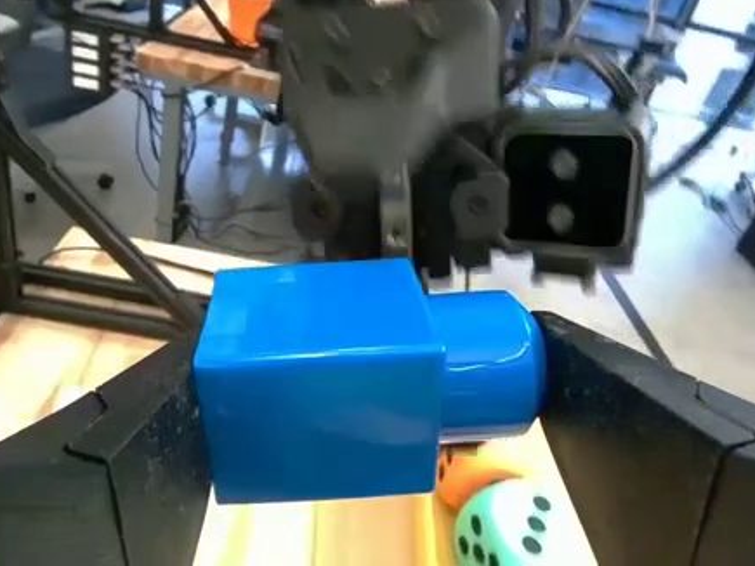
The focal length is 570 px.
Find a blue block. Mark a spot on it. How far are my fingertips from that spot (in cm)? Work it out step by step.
Where the fingertips would meet: pixel (389, 346), depth ≈ 10.9 cm
Blue block: pixel (321, 349), depth ≈ 8.5 cm
Ahead = object depth − fingertip depth = 8.5 − 10.9 = -2.4 cm
Right of the fingertips ≈ -1.2 cm
Down from the fingertips ≈ -0.4 cm
Total distance = √(ahead² + right² + down²) = √((-2.4)² + (-1.2)² + (-0.4)²) = 2.7 cm
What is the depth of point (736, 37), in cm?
428.8
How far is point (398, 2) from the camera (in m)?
0.15
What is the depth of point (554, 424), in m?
0.09
